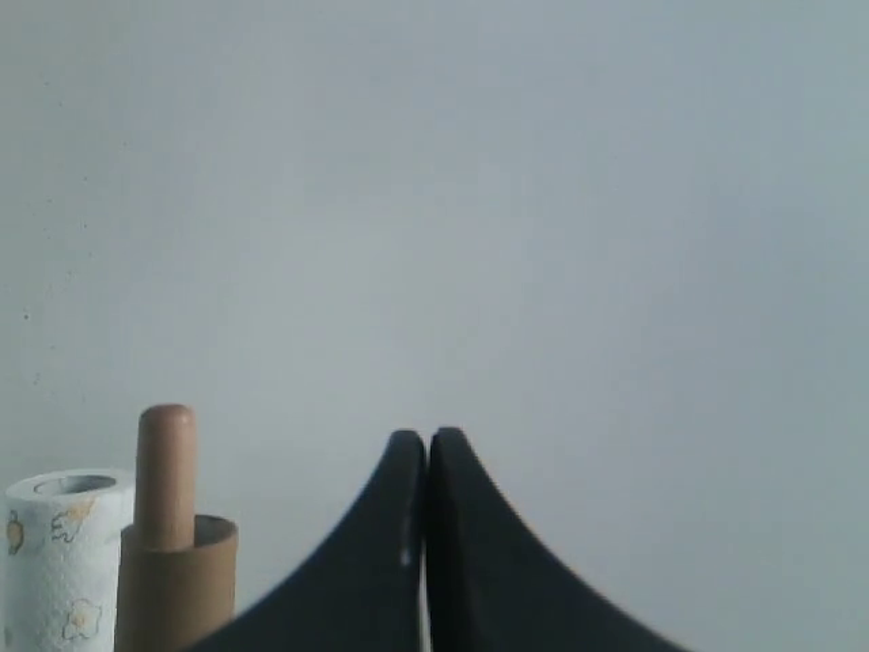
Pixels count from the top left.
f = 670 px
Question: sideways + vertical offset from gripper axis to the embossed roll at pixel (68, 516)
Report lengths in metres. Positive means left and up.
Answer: +0.219, -0.198

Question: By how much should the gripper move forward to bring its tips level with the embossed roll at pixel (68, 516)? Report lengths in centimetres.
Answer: 24.1

